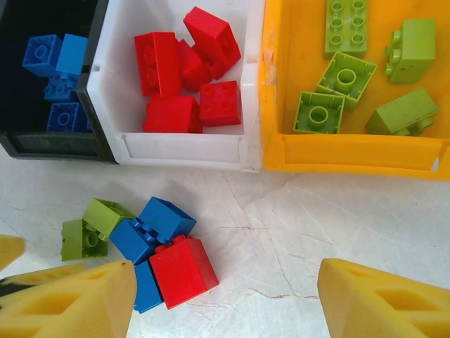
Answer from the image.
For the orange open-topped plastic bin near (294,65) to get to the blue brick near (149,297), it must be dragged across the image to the left.
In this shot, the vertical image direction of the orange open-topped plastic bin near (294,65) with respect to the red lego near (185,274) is up.
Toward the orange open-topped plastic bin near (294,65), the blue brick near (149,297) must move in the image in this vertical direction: up.
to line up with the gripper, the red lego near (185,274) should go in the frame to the right.
